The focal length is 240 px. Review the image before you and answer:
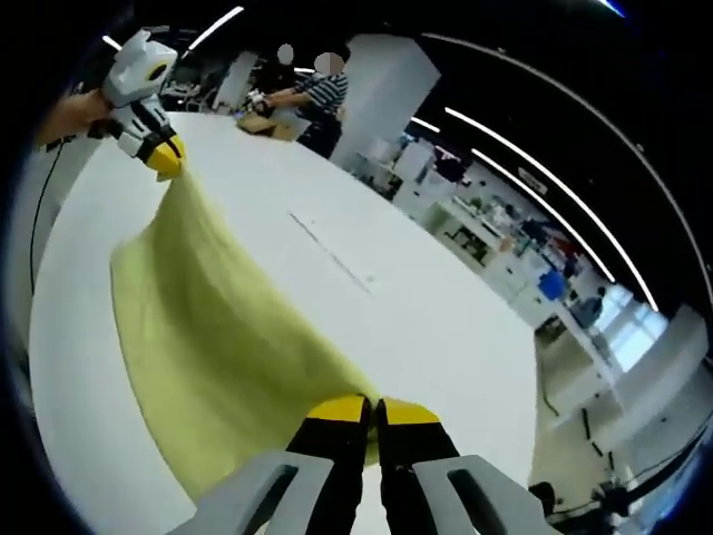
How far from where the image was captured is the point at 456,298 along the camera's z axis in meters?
0.606

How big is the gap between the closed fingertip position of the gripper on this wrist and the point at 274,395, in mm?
77

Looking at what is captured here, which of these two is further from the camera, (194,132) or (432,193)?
(432,193)

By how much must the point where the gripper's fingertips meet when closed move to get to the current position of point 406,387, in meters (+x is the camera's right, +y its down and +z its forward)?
(0.039, 0.084, 0.173)

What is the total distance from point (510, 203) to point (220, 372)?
6.247m

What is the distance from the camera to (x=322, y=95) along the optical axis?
3.984 feet

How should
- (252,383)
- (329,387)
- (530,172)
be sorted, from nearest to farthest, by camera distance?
1. (329,387)
2. (252,383)
3. (530,172)

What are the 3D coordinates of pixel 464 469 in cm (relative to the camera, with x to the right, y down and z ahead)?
(2.7, 5.3, 4.9)

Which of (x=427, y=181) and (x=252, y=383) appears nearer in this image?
(x=252, y=383)

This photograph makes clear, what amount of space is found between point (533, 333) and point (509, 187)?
5474mm

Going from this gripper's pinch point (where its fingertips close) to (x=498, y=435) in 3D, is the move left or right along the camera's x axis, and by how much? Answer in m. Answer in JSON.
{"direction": "right", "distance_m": 0.206}

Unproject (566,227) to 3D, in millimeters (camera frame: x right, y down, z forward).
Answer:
(4763, -1401, 4097)

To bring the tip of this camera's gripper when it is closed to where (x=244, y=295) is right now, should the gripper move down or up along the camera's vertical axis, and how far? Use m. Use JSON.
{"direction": "up", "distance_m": 0.049}

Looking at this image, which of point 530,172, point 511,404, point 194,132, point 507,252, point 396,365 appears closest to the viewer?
point 396,365

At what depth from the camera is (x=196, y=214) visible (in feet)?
0.500

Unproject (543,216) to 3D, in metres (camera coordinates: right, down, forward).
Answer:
(4.230, -1.682, 4.426)

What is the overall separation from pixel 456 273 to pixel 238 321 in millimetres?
726

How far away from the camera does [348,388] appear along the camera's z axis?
0.379ft

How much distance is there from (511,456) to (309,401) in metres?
0.381

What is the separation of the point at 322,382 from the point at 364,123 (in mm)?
3083

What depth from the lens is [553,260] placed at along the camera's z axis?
4.089 m

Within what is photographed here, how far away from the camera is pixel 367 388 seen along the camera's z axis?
116mm

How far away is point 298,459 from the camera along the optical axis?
0.054 metres

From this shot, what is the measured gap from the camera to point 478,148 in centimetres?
443.6

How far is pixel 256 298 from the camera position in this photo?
134mm

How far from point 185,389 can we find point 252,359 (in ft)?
0.286

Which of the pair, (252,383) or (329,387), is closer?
(329,387)
